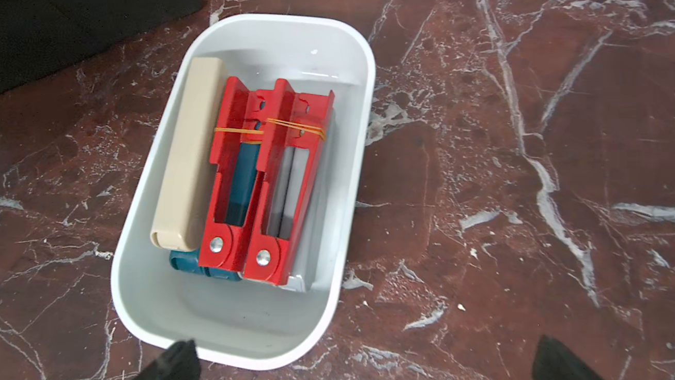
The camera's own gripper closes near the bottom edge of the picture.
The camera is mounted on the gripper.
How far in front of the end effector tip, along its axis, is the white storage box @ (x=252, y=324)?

Still 13.0 cm.

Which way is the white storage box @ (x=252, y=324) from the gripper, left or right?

Left, no doubt.

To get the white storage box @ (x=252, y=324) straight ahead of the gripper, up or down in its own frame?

Shift down.

